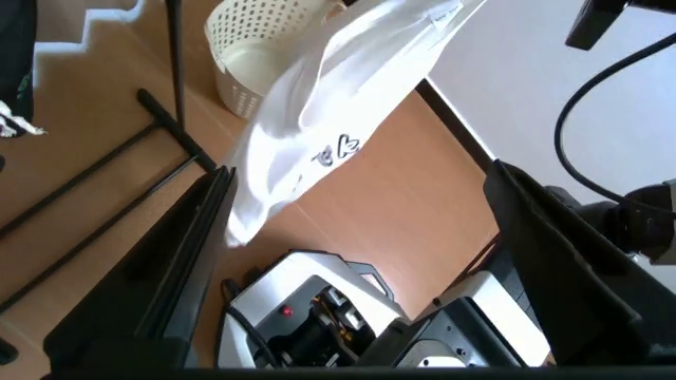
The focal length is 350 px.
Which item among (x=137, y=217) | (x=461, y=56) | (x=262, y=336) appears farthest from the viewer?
(x=461, y=56)

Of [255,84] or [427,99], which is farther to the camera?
[427,99]

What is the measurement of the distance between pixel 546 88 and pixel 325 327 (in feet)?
3.752

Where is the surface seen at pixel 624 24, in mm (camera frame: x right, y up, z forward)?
(840, 481, 989)

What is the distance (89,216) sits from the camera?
1093 mm

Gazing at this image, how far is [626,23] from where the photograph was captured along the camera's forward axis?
98.3 centimetres

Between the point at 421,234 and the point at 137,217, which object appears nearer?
the point at 137,217

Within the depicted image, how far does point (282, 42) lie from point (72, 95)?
74.5cm

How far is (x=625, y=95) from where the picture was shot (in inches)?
43.46

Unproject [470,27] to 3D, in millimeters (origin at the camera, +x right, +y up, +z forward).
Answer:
(518, 622, 1308)

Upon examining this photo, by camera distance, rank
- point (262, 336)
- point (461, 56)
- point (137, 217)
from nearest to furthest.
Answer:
point (262, 336)
point (137, 217)
point (461, 56)

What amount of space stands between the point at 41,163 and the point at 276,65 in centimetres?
85.4

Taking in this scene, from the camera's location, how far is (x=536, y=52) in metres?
1.196

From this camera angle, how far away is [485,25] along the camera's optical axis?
126.4cm

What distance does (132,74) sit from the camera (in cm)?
121.3

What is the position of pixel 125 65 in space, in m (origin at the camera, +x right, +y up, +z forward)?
(-0.739, 0.441, 1.208)

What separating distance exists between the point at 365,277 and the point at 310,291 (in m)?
0.201

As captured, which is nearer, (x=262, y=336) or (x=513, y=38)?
(x=262, y=336)

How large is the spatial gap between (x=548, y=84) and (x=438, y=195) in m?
0.609

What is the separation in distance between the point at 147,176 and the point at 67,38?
1.542 ft

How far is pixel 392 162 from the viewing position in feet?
5.027

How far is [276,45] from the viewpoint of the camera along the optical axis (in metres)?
1.355

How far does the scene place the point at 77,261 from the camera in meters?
1.064
